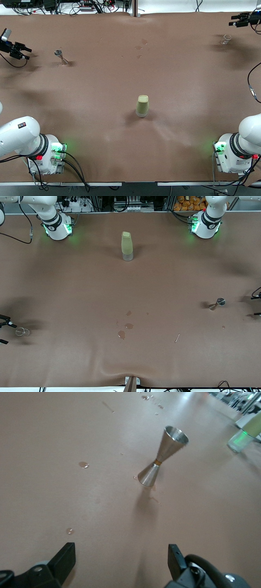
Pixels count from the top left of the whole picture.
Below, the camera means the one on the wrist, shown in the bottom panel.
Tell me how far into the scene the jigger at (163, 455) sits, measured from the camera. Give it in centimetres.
approximately 28 cm

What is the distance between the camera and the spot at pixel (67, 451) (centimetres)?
approximately 31 cm

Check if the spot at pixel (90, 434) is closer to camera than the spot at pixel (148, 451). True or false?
true

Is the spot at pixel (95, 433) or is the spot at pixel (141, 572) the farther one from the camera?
the spot at pixel (95, 433)

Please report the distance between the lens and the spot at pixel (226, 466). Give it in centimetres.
approximately 58 cm

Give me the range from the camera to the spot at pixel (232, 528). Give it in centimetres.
approximately 37 cm

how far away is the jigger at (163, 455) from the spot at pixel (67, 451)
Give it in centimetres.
approximately 18 cm

